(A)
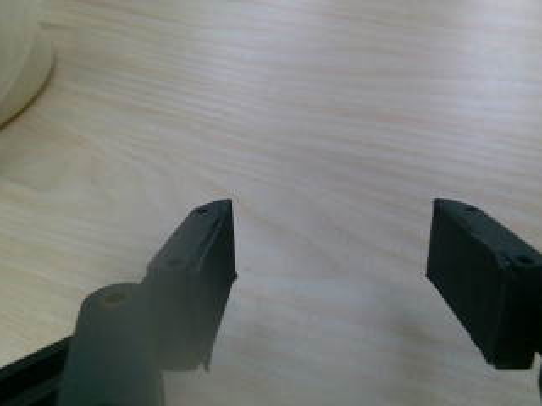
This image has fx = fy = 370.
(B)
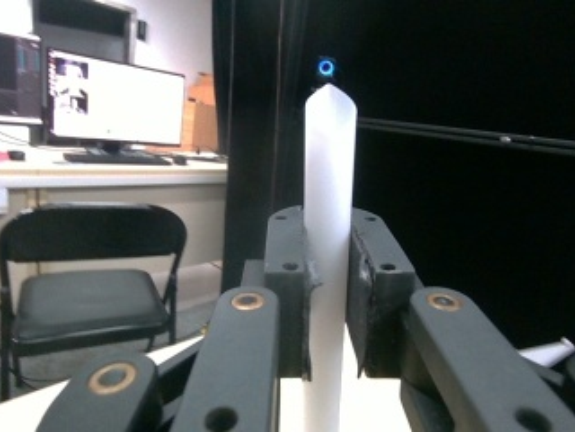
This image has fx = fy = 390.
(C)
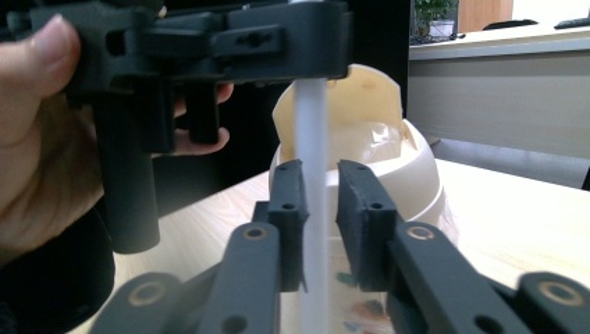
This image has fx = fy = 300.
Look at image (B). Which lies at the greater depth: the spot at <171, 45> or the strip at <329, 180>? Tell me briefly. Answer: the spot at <171, 45>
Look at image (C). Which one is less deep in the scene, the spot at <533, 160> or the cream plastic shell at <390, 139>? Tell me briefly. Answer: The cream plastic shell at <390, 139>, I think.
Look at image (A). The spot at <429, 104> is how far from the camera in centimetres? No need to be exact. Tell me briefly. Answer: Around 17cm.
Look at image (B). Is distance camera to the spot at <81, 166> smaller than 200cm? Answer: yes
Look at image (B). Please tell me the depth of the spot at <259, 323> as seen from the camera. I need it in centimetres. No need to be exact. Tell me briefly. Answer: 6cm or so.
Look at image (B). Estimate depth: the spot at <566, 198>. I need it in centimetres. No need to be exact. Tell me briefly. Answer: Roughly 109cm from the viewpoint.
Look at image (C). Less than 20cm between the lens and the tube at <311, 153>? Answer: yes
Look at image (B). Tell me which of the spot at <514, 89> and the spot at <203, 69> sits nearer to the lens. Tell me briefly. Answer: The closer one is the spot at <514, 89>.
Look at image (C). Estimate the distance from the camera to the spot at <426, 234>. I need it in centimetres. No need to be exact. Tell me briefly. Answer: Roughly 7cm from the viewpoint.
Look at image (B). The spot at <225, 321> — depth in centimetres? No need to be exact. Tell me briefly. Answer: Roughly 6cm from the viewpoint.
